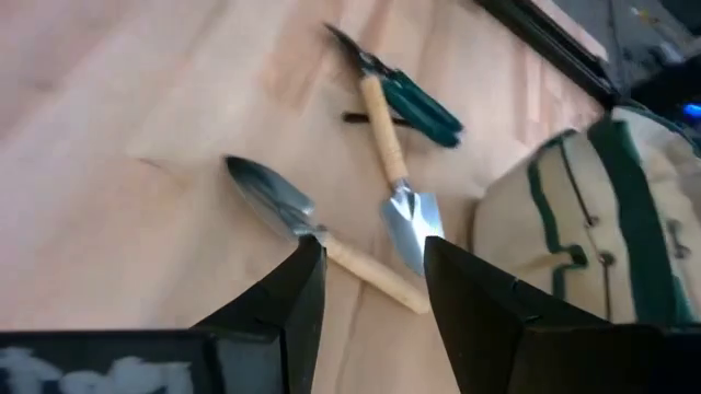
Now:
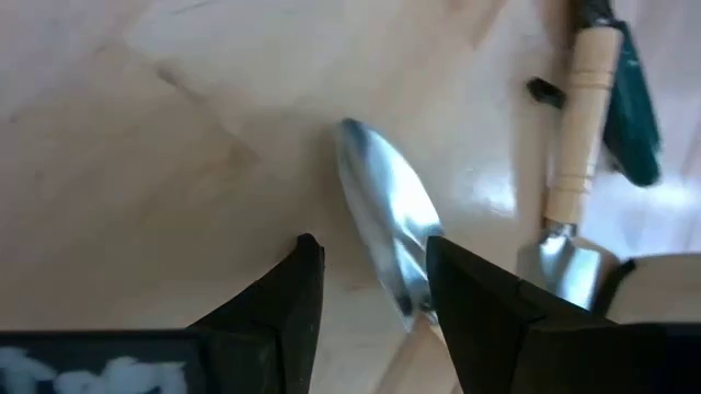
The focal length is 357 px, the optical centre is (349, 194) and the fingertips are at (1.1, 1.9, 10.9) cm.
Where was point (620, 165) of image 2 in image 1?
[434, 141]
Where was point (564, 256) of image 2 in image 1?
[410, 201]
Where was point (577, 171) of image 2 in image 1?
[389, 149]
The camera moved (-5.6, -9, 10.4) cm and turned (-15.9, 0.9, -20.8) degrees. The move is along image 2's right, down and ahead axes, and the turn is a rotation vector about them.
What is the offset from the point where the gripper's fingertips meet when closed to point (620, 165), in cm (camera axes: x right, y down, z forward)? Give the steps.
In image 1: (434, 141)
Lens distortion: small
Without the rotation = (434, 141) rotated by (15.9, -0.9, 20.8) degrees = (467, 72)
Shift in x = 467 − 620 = -153 px
Pixels from centre = 467 − 349 = 118 px
Depth = (focal length × move right − pixels from centre × move ahead) / shift = (357 × (-5.6) − 118 × 10.4) / (-153) = (-1999.2 − 1227.2) / (-153) = -3226.4 / (-153) = 21.1 cm
Right of the camera ≈ 16.3 cm
Down from the camera ≈ -1.7 cm
From the fingertips = (right, down, depth) − fingertips = (16.3, -1.7, 21.1) − (1.1, 1.9, 10.9) = (15.2, -3.6, 10.2) cm
Is that point where the fingertips would close? no
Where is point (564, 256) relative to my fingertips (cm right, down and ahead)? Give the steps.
In image 1: (410, 201)
Lens distortion: small
Without the rotation = (410, 201) rotated by (15.9, -0.9, 20.8) degrees = (417, 123)
Shift in x = 417 − 564 = -147 px
Pixels from centre = 417 − 349 = 68 px
Depth = (focal length × move right − pixels from centre × move ahead) / shift = (357 × (-5.6) − 68 × 10.4) / (-147) = (-1999.2 − 707.2) / (-147) = -2706.4 / (-147) = 18.4 cm
Right of the camera = (x − centre x) × depth / focal length = (564 − 349) × 18.4 / 357 = 11.1 cm
Down from the camera = (y − centre y) × depth / focal length = (256 − 194) × 18.4 / 357 = 3.2 cm
From the fingertips = (right, down, depth) − fingertips = (11.1, 3.2, 18.4) − (1.1, 1.9, 10.9) = (10.0, 1.3, 7.5) cm
Is that point where the fingertips would close? no
